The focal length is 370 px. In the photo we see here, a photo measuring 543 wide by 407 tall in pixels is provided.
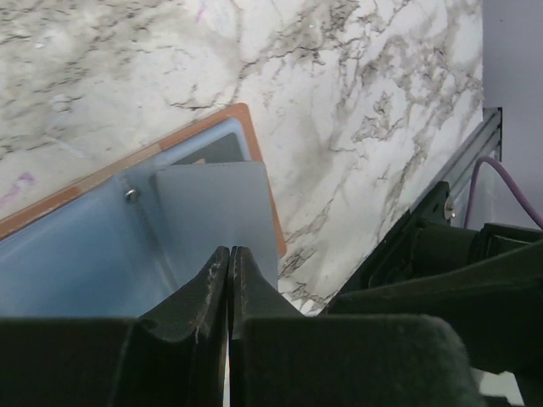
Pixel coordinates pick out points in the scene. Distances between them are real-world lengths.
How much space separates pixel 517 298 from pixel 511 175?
1.920 feet

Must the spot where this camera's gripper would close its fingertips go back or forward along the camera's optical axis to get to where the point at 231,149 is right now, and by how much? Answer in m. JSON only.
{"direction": "forward", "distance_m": 0.053}

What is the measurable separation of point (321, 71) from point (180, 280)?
0.169 meters

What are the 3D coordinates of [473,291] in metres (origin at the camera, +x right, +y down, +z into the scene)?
(0.060, 0.026, 0.112)

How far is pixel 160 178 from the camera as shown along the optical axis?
16.9 cm

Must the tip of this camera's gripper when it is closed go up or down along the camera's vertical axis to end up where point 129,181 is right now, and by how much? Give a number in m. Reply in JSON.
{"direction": "up", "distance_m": 0.031}

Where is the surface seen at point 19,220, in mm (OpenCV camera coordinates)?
(-95, 6, 132)

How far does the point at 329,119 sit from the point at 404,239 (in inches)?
6.76

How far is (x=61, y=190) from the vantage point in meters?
0.144

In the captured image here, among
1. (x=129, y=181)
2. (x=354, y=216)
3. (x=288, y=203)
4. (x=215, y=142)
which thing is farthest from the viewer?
(x=354, y=216)

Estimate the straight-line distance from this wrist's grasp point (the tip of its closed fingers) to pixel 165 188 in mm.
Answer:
50

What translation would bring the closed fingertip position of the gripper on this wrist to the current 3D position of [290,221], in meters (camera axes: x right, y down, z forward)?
(0.028, -0.008, 0.107)

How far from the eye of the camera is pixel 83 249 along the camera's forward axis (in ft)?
0.485

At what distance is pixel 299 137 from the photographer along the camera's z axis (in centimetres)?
25.0

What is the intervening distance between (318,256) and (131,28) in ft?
0.659

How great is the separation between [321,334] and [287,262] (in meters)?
0.228

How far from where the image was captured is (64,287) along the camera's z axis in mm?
143

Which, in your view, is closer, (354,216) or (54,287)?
(54,287)

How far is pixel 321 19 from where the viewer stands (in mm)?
249

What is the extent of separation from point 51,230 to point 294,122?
0.160 m

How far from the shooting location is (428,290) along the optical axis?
117 millimetres

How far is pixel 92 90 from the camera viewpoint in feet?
0.484

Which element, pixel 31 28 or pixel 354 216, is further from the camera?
pixel 354 216

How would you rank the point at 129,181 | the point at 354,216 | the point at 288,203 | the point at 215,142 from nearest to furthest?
the point at 129,181, the point at 215,142, the point at 288,203, the point at 354,216

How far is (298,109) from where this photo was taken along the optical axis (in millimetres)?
245

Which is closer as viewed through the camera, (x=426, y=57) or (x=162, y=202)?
(x=162, y=202)

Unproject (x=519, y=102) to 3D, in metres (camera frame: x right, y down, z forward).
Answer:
(0.353, -0.144, 0.541)
